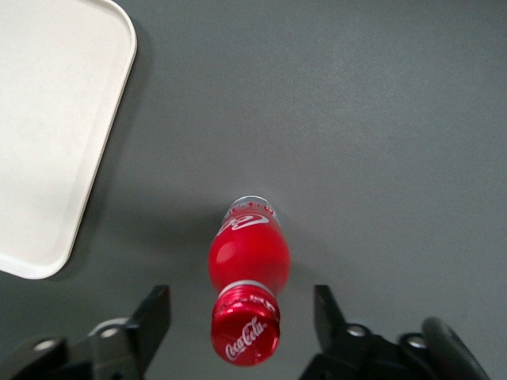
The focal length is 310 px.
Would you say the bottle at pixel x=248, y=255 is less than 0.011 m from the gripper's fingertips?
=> no
